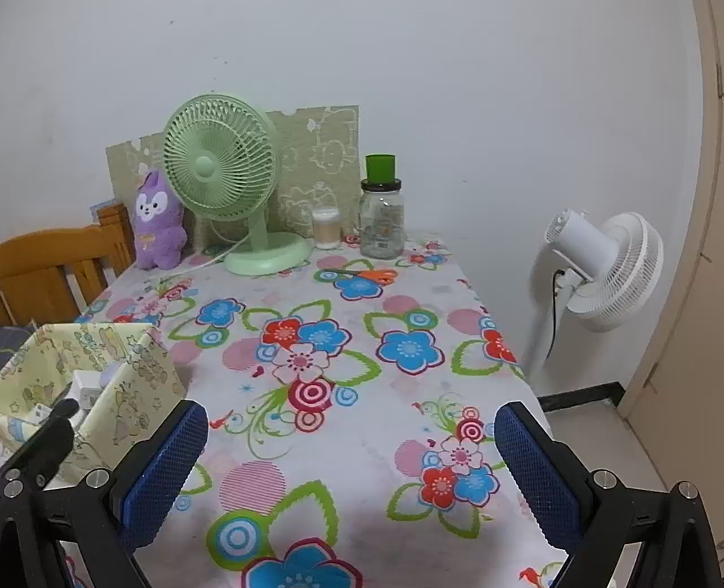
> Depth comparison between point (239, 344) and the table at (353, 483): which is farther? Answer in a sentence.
When point (239, 344) and the table at (353, 483) are compared by camera distance, the farther is point (239, 344).
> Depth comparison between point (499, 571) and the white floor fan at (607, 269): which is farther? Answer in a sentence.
When point (499, 571) and the white floor fan at (607, 269) are compared by camera distance, the farther is the white floor fan at (607, 269).
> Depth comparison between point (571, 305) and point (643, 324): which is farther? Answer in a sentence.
When point (571, 305) and point (643, 324) are compared by camera distance, the farther is point (643, 324).
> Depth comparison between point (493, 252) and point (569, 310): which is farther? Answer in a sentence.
When point (493, 252) and point (569, 310) are compared by camera distance, the farther is point (493, 252).
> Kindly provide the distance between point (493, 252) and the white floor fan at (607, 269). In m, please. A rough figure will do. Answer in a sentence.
Between point (493, 252) and the white floor fan at (607, 269), the distance is 0.29 m.
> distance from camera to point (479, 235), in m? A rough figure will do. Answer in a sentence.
The distance from the camera to point (479, 235) is 0.78 m.
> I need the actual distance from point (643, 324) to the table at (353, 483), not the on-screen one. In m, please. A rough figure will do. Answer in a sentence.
Going straight from point (643, 324) to the table at (353, 483) covers 1.25 m.
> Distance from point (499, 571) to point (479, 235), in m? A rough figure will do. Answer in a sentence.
The actual distance between point (479, 235) and point (499, 571) is close to 0.71 m.
